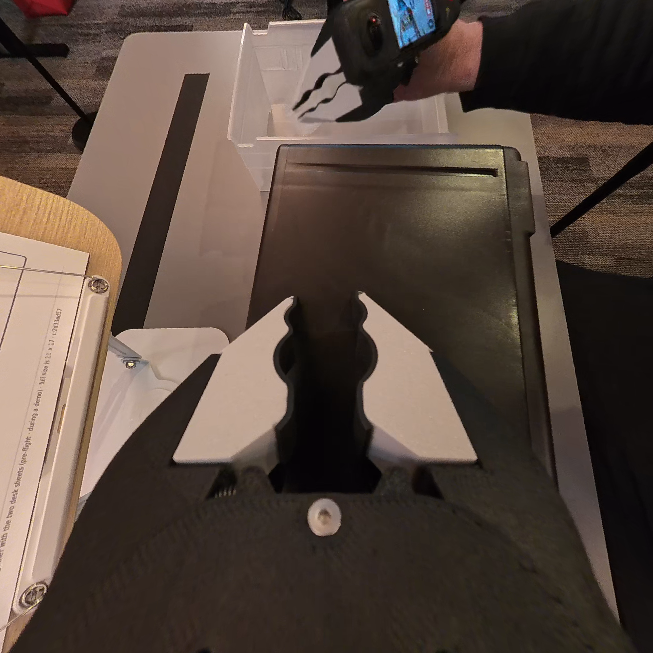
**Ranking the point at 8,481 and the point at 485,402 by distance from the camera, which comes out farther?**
That would be the point at 8,481.

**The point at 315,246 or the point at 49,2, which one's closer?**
The closer one is the point at 315,246.

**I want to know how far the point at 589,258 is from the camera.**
Approximately 109.9 centimeters.

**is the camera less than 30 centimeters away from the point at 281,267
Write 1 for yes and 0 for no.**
1

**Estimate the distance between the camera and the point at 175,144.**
47.1 centimeters or so.

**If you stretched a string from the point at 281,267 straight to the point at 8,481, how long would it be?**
About 21.0 centimeters.

